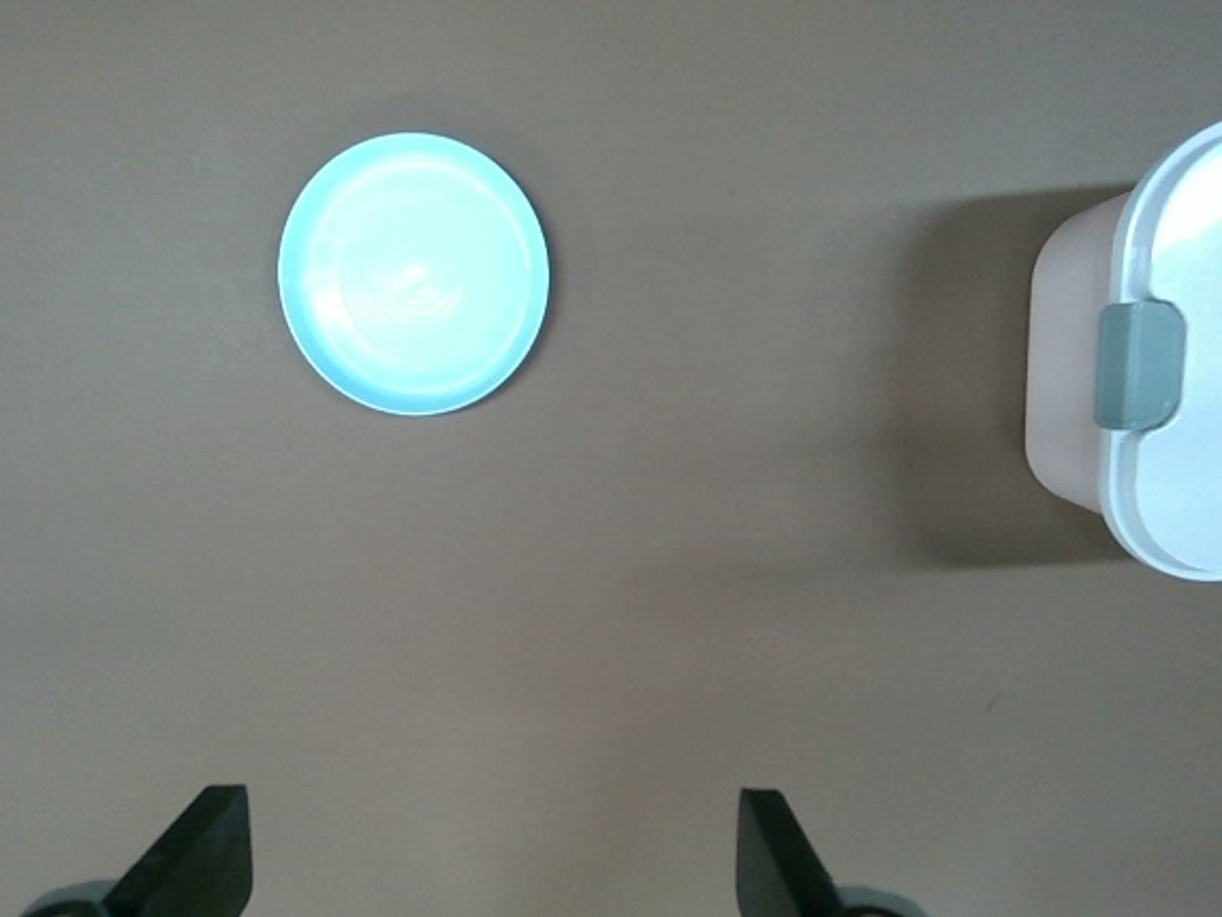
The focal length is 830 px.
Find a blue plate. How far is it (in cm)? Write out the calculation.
Location: (415, 276)
Edge pixels: (414, 133), (414, 415)
Span in the image = 415 - 133 = 282 px
Physical span ≈ 18.7 cm
Distance from the camera = focal length · physical span / span in the image = 830 · 18.7 / 282 = 55.0 cm
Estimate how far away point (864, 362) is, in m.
0.578
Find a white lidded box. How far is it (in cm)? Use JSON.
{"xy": [1161, 362], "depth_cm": 41.9}
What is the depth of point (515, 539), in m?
0.613
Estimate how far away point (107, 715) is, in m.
0.655
